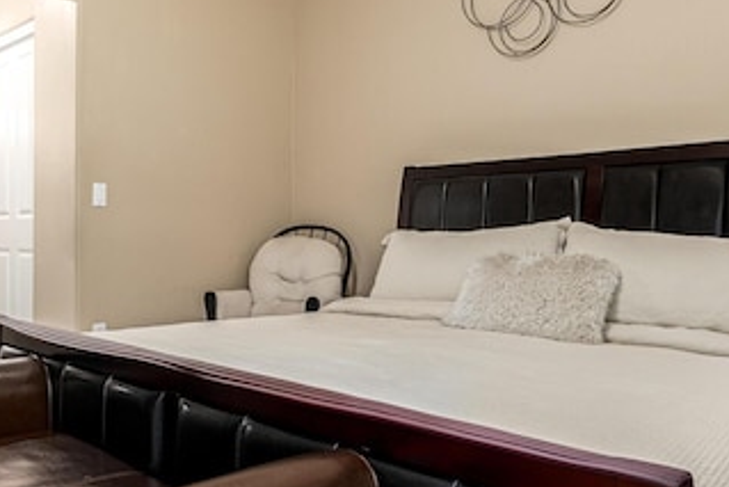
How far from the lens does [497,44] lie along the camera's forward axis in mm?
3515

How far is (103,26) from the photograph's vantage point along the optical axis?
3498mm

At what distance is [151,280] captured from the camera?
372cm

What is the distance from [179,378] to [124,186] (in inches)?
87.4

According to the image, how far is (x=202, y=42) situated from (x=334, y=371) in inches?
110

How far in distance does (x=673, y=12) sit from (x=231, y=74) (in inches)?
87.8

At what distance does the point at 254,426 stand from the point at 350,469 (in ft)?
1.14

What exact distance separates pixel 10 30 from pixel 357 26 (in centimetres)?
207

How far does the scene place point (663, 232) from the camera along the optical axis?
288 cm

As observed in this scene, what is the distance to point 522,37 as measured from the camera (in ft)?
11.3

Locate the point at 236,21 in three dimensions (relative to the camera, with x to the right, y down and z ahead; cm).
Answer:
(-75, -128, 412)

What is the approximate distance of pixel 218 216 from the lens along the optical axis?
4.03 m

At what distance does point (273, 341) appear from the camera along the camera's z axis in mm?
2112

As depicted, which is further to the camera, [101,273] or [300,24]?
[300,24]

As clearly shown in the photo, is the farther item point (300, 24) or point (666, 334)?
point (300, 24)

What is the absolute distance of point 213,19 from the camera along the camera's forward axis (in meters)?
3.99

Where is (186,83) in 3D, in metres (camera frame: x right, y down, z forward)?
(-0.98, -0.88, 3.86)

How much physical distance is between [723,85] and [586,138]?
539mm

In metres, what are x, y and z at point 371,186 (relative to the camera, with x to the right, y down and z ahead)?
(0.02, -0.31, 4.01)

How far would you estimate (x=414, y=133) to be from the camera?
12.5 feet

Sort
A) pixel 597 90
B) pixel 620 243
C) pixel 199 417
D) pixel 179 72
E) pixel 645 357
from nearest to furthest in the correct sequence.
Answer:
pixel 199 417 → pixel 645 357 → pixel 620 243 → pixel 597 90 → pixel 179 72

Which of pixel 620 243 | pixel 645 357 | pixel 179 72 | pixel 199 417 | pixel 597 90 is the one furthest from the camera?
pixel 179 72
